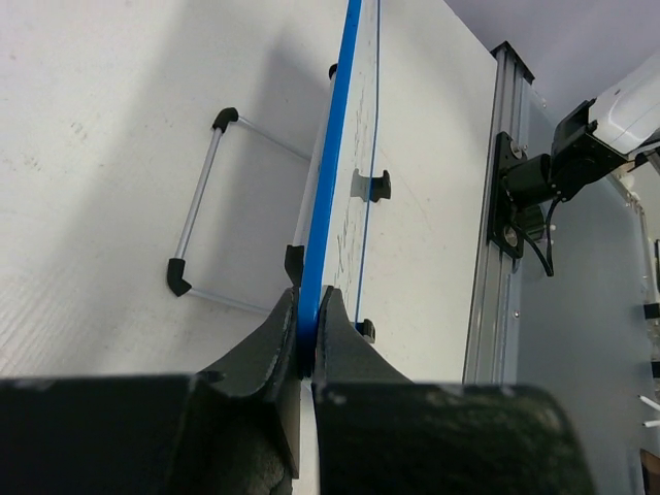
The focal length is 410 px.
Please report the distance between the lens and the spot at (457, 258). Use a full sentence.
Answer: The range from the camera to the spot at (457, 258) is 47 cm.
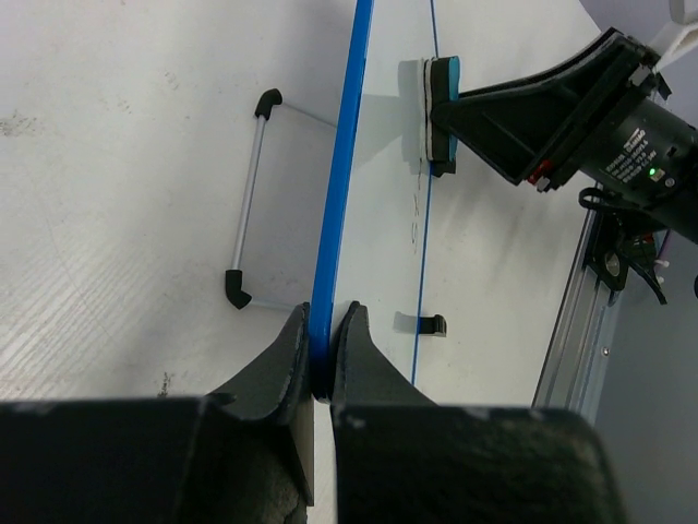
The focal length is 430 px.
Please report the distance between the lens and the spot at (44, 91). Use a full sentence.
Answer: The range from the camera to the spot at (44, 91) is 24 cm.
